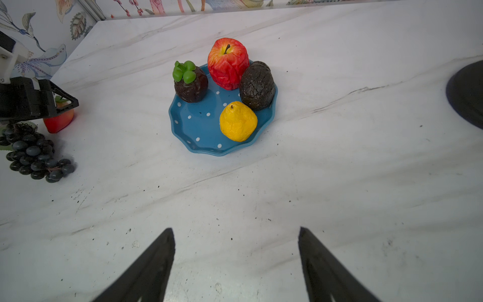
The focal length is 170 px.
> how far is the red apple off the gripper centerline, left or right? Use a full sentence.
The left/right gap between the gripper fingers and the red apple measures 0.014 m left.
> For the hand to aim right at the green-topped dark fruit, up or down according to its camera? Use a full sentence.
Pointing the TCP at the green-topped dark fruit means moving it in the image up.
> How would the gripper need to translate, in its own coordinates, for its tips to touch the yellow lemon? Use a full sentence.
Expressed in the hand's own frame, the displacement to the yellow lemon is 0.001 m right, 0.009 m up and 0.163 m forward.
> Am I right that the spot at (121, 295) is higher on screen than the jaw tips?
No.
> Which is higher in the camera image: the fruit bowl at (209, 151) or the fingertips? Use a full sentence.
In the camera image, the fruit bowl at (209, 151) appears higher than the fingertips.
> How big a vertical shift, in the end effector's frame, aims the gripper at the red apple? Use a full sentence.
To bring the jaws onto the red apple vertically in the wrist view, the gripper should travel 0.074 m up.
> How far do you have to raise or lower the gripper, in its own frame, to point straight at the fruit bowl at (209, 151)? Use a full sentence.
The up/down offset of the fruit bowl at (209, 151) from the tool axis, in the tool frame, is 0.040 m down.
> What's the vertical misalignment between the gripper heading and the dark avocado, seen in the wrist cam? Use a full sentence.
The TCP, moving up or down in the tool frame to center on the dark avocado, needs to go 0.050 m up.
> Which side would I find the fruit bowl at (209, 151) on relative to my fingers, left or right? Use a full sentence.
Aligning the TCP with the fruit bowl requires a shift to the left.
